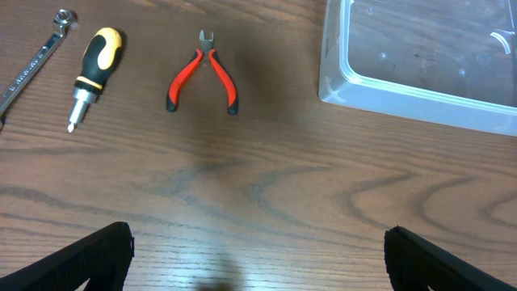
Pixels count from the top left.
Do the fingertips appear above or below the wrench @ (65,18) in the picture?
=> Below
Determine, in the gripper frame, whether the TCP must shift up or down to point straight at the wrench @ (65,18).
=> Up
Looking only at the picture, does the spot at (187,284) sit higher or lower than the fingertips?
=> Lower
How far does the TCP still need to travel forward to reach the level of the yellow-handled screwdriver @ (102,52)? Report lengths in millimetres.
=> 220 millimetres
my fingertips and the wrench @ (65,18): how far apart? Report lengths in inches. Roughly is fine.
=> 14 inches
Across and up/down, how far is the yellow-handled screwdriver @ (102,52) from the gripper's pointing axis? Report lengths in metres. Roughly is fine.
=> 0.17 metres left / 0.04 metres up
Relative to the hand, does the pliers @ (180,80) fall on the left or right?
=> Left
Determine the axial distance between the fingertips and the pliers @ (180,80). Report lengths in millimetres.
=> 234 millimetres
